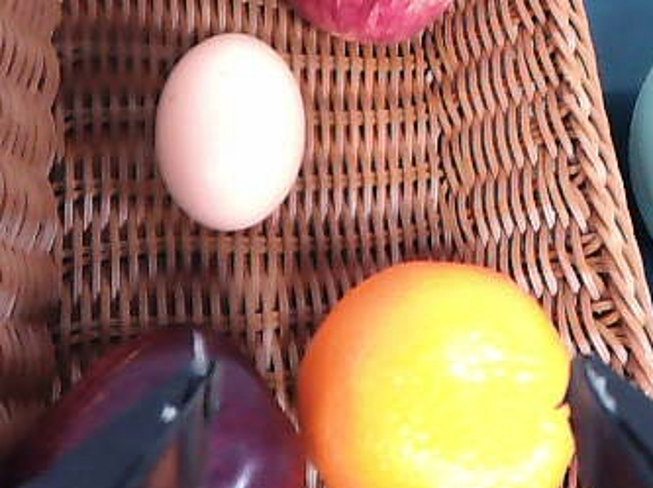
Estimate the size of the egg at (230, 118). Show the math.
True size ≈ 5.8 cm
Edges: (230, 34), (230, 230)
Size in the image = 230 − 34 = 196 px
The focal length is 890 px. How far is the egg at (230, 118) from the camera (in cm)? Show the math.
Depth = focal length × true size ÷ size in the image = 890 × 5.8 ÷ 196 = 26.3 cm
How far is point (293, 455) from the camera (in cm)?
21.6
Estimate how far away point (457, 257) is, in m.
0.31
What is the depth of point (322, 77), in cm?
31.3
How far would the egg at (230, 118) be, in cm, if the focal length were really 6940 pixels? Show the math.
Depth = focal length × true size ÷ size in the image = 6940 × 5.8 ÷ 196 = 205.4 cm
